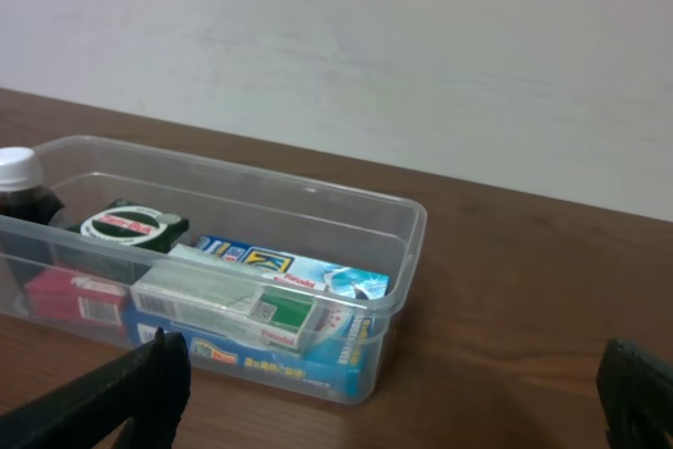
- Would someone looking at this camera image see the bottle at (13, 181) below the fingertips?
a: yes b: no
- b
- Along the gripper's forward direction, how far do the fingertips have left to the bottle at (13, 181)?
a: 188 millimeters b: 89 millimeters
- a
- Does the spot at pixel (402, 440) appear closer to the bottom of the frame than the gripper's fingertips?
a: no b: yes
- b
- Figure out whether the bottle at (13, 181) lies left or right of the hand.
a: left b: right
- a
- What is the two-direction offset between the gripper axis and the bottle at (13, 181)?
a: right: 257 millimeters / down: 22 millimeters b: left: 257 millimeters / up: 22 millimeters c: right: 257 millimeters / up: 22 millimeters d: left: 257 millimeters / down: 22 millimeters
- d
